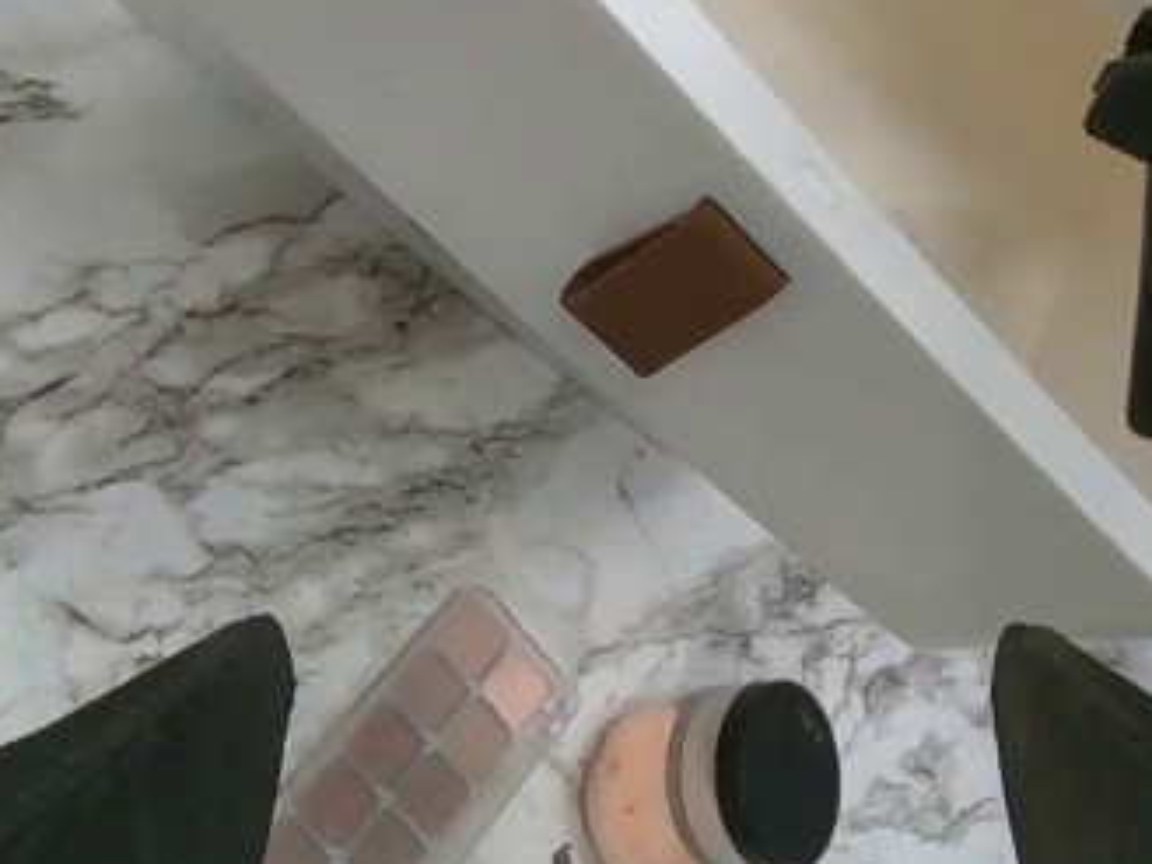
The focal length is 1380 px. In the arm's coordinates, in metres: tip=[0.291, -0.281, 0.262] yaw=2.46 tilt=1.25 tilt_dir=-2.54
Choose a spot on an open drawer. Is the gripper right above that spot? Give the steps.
Open drawer: at (379, 43)
Spot straight below the gripper: (16, 764)
Gap right in the image ≈ -0.006 m (measured in the arm's xy plane; from this camera angle, the point appears right of the landing spot)
Gap up in the image ≈ 0.103 m
Image right, in the arm's axes = (cos(yaw), sin(yaw)) = (cos(2.46), sin(2.46)) = (-0.777, 0.630)
Image up, in the arm's axes = (-sin(yaw), cos(yaw)) = (-0.630, -0.777)
Move = gap right × image right + gap up × image up = -0.006 × (-0.777, 0.630) + 0.103 × (-0.630, -0.777) = (-0.060, -0.084) m
Target = tip + move = (0.291, -0.281) + (-0.060, -0.084) = (0.231, -0.365) m
Distance to move = √((-0.060)² + (-0.084)²) = 0.103 m
Lined up (within 0.02 m)? 0.103 ≥ 0.02, so no
